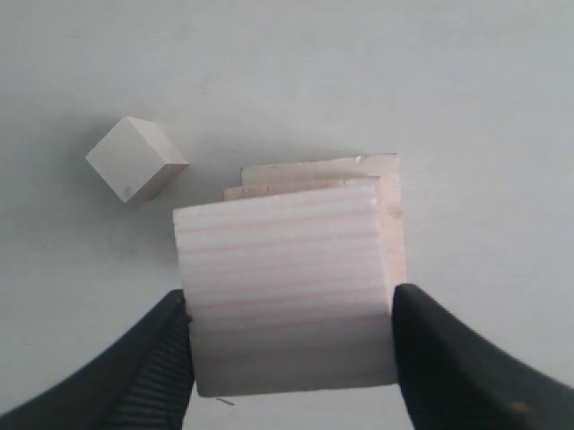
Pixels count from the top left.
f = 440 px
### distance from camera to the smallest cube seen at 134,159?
284 mm

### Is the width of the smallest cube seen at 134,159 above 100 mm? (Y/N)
N

